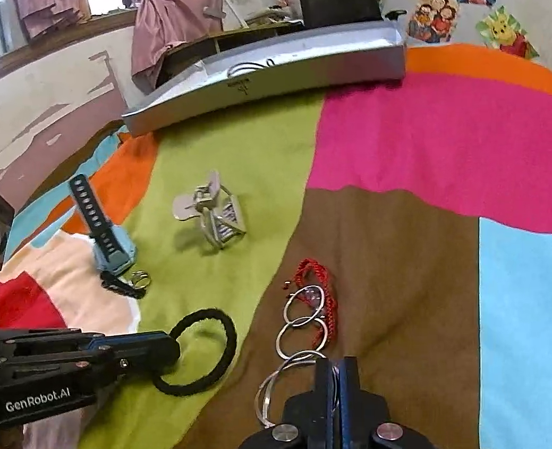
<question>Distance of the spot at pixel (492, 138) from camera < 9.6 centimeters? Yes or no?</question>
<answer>No.</answer>
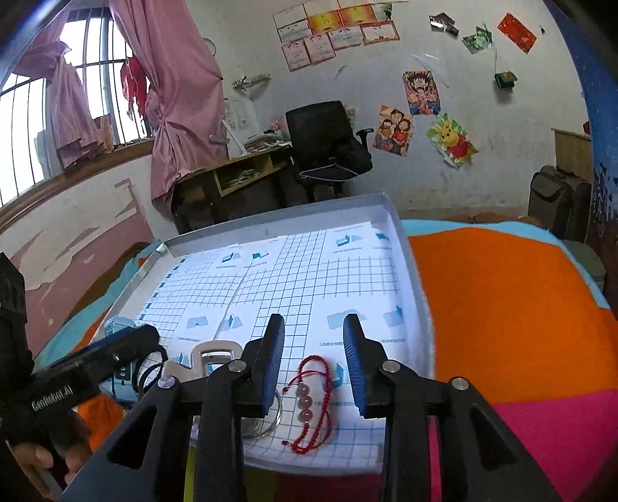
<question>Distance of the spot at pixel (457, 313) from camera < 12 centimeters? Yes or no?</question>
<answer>No.</answer>
